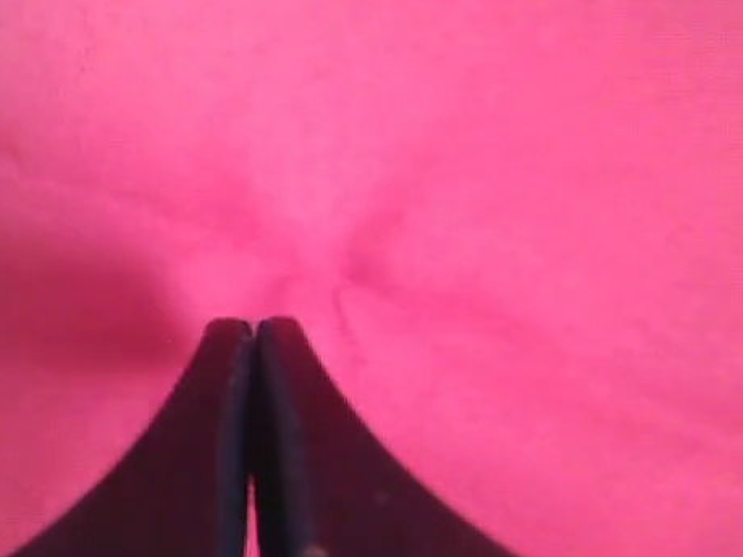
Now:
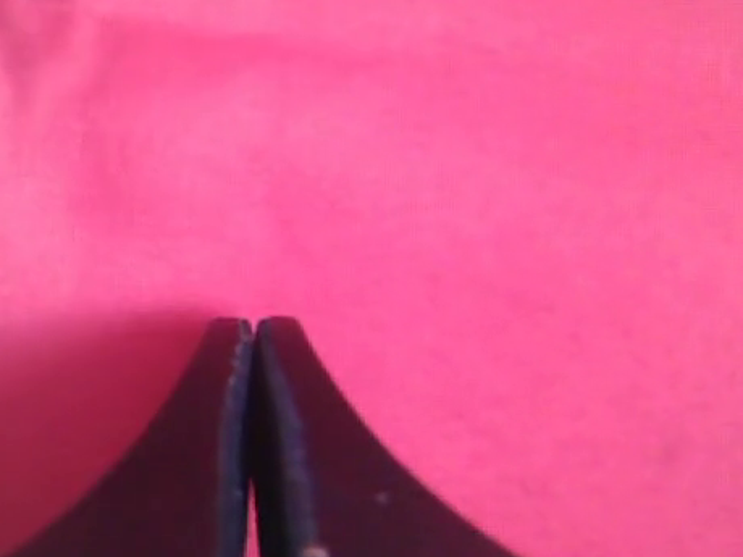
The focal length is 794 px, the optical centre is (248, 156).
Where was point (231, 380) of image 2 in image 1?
on the gripper
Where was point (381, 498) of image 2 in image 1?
on the gripper
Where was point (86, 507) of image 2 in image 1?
on the gripper
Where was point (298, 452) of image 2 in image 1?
on the gripper
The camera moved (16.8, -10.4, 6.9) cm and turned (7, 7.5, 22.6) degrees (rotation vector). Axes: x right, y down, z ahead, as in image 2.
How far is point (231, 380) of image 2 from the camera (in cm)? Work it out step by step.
Match in image 1: it moves with the camera, so can't triangulate
Estimated depth ≈ 9.5 cm
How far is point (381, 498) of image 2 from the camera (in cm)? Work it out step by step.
Match in image 1: it moves with the camera, so can't triangulate
Estimated depth ≈ 7.2 cm
